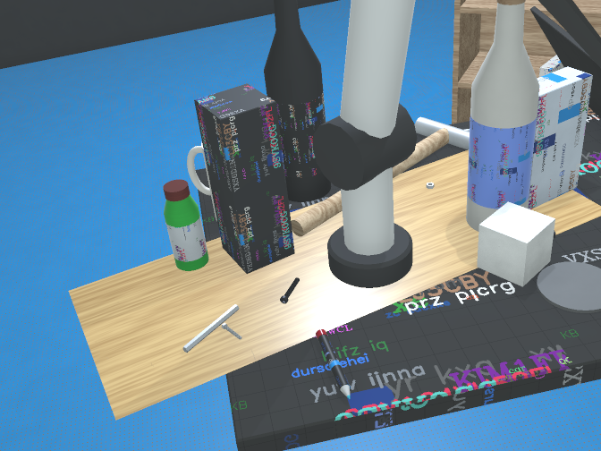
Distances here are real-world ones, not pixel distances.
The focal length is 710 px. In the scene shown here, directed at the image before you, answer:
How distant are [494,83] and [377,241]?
8.64 inches

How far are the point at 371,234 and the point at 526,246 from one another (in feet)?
0.559

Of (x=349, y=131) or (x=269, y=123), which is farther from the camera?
(x=269, y=123)

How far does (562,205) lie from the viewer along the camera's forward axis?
937 mm

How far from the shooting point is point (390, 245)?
834 mm

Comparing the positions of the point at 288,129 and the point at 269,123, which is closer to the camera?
the point at 269,123

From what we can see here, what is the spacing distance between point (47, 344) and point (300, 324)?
1.185m

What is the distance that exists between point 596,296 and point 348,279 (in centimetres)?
27.4

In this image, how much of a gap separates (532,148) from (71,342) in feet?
4.320

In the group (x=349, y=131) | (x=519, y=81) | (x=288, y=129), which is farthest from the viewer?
(x=288, y=129)

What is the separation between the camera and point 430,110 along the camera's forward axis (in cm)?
267.4

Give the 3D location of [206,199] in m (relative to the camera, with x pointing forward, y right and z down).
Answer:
(1.038, -0.138, -0.039)

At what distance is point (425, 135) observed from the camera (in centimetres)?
112.8

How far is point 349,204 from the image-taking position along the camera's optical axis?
0.800 meters

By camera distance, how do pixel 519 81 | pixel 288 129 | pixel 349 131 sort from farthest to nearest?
pixel 288 129
pixel 519 81
pixel 349 131

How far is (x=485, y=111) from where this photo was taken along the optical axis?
0.812 metres

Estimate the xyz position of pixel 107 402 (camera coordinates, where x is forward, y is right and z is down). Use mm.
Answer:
(1595, -434, 398)

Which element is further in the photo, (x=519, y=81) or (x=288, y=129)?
(x=288, y=129)

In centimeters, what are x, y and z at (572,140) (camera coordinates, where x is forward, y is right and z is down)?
(91.5, 35.2, -10.9)

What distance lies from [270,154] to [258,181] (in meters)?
0.035

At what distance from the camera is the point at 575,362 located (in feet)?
2.317

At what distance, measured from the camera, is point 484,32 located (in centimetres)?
239.1

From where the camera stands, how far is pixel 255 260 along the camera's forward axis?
0.874 m
